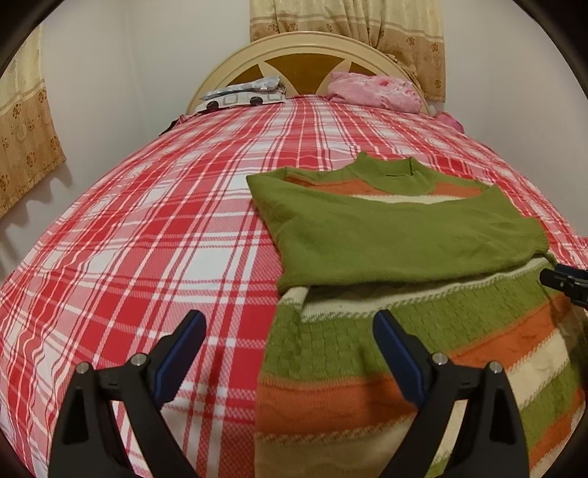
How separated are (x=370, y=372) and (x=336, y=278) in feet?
0.223

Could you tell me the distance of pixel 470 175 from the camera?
0.326m

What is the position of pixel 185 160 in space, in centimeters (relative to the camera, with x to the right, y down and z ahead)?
(-22.6, -20.0, 43.2)

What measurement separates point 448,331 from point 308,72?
1.697 m

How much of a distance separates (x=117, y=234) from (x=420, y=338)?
372mm

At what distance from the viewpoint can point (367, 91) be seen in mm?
963

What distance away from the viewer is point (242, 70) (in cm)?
121.2

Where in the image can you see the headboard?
[312,55]

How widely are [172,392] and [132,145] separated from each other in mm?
2076

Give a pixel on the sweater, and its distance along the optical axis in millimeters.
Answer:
(404, 239), 177 millimeters

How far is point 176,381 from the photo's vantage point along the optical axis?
7.3cm

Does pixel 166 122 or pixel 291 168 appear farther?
pixel 166 122

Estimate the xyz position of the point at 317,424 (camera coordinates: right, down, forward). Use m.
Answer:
(0.017, 0.096, 0.097)

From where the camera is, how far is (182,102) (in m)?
1.386

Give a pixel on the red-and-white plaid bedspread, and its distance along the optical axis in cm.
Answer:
(147, 239), 24.1 cm

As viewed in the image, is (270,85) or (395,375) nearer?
(395,375)

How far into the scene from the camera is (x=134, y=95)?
124.4 cm

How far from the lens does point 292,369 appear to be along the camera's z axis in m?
0.122

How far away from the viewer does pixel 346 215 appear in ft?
0.667

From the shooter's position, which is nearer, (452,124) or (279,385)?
(279,385)
